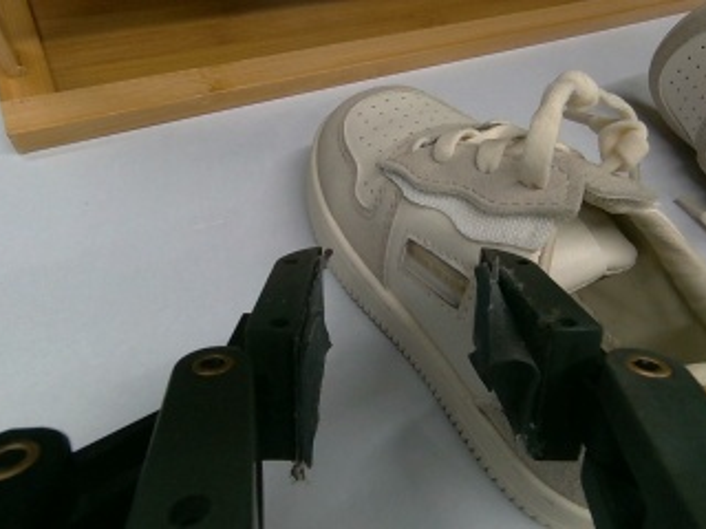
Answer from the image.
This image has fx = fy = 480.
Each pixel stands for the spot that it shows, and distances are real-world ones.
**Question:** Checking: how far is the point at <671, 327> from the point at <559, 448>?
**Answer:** Approximately 62 millimetres

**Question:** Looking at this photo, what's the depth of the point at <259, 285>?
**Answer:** Approximately 168 millimetres

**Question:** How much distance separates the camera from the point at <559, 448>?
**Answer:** Approximately 77 millimetres

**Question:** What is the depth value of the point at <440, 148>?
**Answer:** Approximately 134 millimetres

